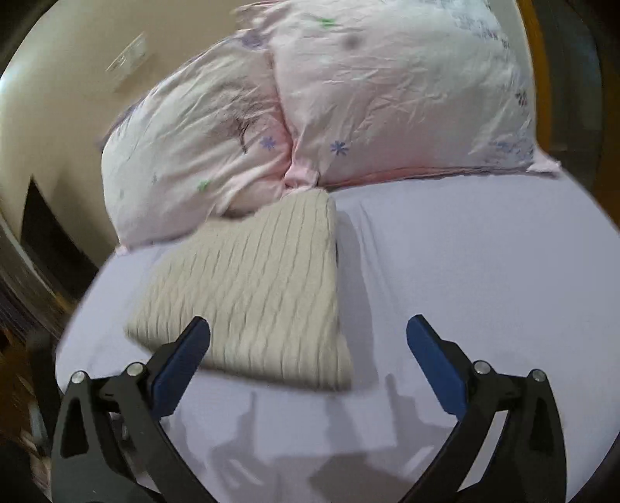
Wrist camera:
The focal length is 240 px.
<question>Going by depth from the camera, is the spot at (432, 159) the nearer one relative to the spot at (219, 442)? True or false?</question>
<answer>false</answer>
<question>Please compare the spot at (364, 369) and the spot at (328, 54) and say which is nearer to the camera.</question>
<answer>the spot at (364, 369)</answer>
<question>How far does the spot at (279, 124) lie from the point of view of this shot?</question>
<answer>about 0.338 m</answer>
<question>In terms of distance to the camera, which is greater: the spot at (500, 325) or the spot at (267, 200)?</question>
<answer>the spot at (267, 200)</answer>
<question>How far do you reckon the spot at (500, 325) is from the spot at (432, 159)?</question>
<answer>about 0.228 m</answer>
